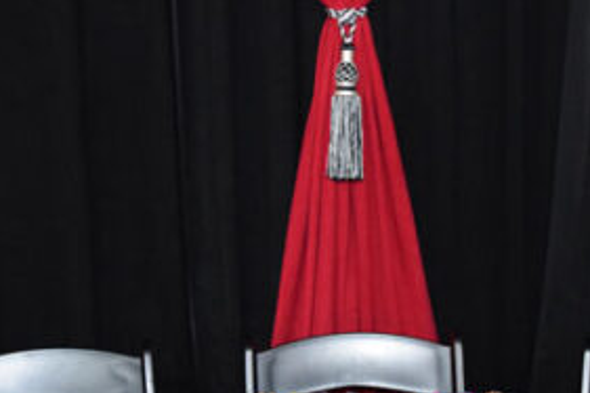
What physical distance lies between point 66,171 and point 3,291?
1.69 feet

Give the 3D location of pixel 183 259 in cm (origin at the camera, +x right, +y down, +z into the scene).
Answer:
(-41, 24, 284)

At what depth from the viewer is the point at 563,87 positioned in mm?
2675

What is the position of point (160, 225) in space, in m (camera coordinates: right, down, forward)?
(-0.49, 0.11, 2.81)

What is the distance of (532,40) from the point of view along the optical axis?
9.23ft

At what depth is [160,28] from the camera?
8.96ft

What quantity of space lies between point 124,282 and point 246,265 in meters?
0.46

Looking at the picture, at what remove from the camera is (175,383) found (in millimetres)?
2889

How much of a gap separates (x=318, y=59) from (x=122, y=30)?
691mm

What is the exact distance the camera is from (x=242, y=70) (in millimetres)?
2812

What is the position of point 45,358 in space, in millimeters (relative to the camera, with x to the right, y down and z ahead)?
(-595, 386, 1814)

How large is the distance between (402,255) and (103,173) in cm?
112

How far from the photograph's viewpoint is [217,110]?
2.70 metres

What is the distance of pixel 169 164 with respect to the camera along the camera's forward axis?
2.78 meters

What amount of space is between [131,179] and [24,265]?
0.51 m

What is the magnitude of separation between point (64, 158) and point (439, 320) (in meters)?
1.50

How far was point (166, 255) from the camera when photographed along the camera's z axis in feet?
9.26

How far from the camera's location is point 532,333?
9.45ft
